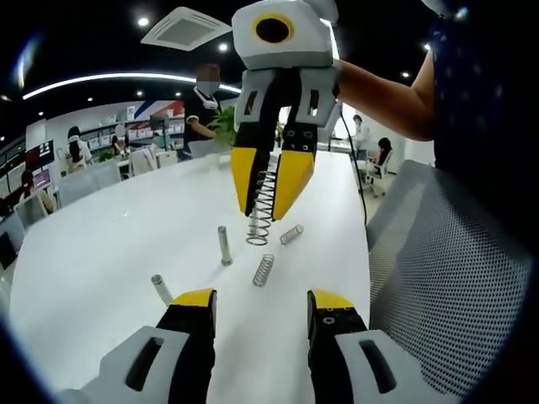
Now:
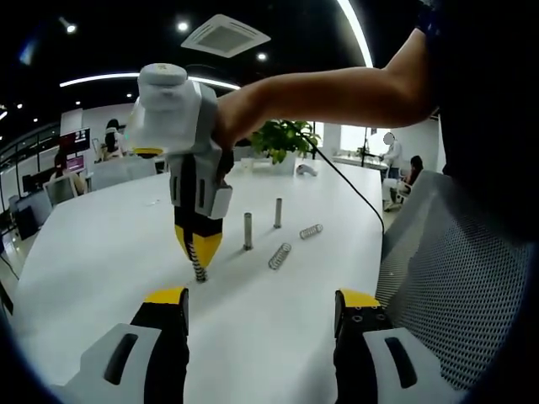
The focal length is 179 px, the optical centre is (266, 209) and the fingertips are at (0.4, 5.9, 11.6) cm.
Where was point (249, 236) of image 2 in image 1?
[226, 249]
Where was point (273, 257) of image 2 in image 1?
[256, 272]
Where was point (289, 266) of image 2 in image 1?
[275, 277]
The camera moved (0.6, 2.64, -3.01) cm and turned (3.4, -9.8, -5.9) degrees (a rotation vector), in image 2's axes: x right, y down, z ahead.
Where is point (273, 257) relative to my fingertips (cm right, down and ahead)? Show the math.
Match in image 1: (256, 272)
Lens distortion: too large to triangulate
Estimated depth ≈ 24.5 cm
Right of the camera = (x - centre x) · depth / focal length = (273 - 266) · 24.5 / 179 = 1.0 cm
Down from the camera = (y - centre y) · depth / focal length = (257 - 209) · 24.5 / 179 = 6.6 cm
From the fingertips = (right, down, depth) - fingertips = (1.0, 6.6, 24.5) - (0.4, 5.9, 11.6) = (0.6, 0.7, 12.9) cm
Between the fingers? no
